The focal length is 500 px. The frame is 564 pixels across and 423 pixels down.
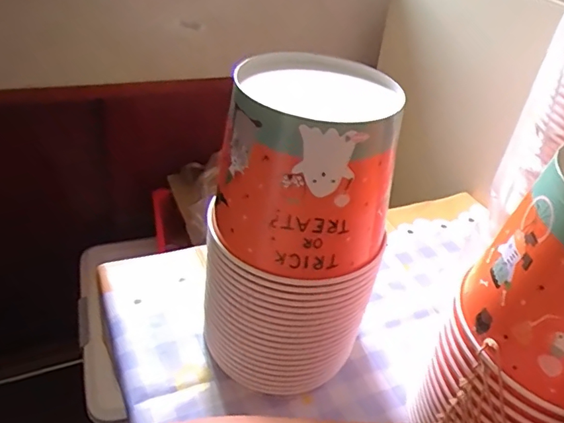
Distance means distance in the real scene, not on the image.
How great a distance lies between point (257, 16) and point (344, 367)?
0.788 meters

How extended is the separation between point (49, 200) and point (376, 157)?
101.6 cm

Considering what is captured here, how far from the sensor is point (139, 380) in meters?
0.477

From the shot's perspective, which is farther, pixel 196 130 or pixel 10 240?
pixel 10 240

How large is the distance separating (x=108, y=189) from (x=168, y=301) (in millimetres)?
700

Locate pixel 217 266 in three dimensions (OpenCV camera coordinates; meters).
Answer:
(-0.055, 0.047, 0.435)

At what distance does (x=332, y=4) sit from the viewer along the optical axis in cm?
112.2

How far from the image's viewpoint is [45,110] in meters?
0.966

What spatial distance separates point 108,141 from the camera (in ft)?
3.464

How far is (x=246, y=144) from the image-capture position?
14.41 inches

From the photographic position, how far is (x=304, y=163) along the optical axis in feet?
1.141

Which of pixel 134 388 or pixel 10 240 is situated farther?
pixel 10 240

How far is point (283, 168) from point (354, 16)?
92.7 centimetres

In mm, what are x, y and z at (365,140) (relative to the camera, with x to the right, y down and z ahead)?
(58, -50, 349)

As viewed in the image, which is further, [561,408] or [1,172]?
[1,172]

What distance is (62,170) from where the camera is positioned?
1.126m

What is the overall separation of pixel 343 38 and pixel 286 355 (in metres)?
0.941

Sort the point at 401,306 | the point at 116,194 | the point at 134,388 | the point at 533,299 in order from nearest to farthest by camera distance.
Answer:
1. the point at 533,299
2. the point at 134,388
3. the point at 401,306
4. the point at 116,194

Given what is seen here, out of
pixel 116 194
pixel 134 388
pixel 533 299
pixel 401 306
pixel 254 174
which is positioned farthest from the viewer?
pixel 116 194

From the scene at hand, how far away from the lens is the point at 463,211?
775 millimetres

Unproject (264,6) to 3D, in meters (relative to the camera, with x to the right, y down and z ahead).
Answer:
(-0.036, -0.422, 1.037)

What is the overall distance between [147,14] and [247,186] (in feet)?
2.197

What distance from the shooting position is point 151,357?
1.646 ft
